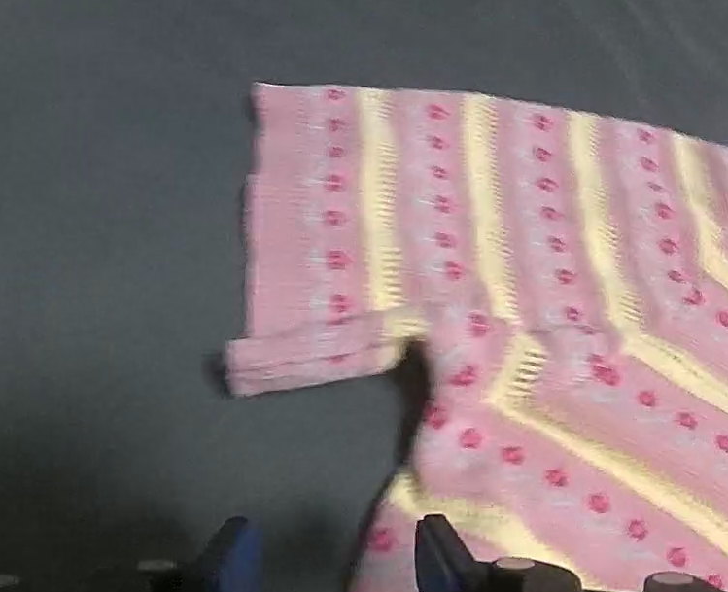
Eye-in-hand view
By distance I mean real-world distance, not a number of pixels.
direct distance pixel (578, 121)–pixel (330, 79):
11.1 cm
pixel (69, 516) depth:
21.0 cm
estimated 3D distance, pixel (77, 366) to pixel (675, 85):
30.2 cm
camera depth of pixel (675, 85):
33.1 cm
